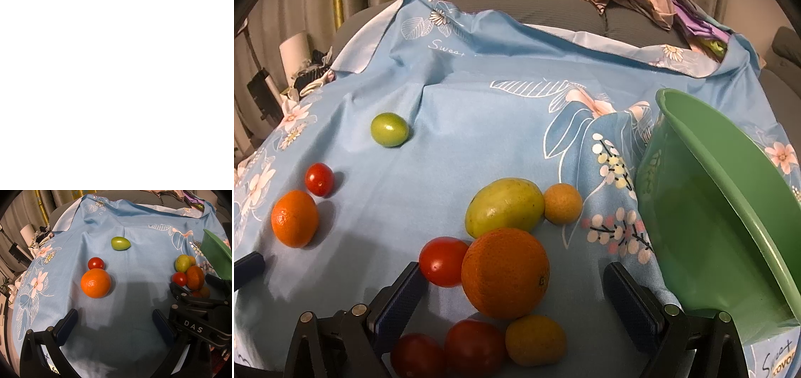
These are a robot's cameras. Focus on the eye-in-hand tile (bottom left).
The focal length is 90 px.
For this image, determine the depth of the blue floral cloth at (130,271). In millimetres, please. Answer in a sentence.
From the viewpoint of this photo, the blue floral cloth at (130,271) is 158 mm away.

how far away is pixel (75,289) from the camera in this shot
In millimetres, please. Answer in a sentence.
Pixel (75,289) lies at roughly 123 mm from the camera.

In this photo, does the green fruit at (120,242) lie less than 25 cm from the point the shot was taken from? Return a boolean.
True

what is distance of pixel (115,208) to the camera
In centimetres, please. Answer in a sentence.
From the lens, pixel (115,208) is about 33.7 cm away.

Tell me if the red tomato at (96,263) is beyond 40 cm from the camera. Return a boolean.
False

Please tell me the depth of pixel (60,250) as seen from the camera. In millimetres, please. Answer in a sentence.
The range from the camera to pixel (60,250) is 247 mm.

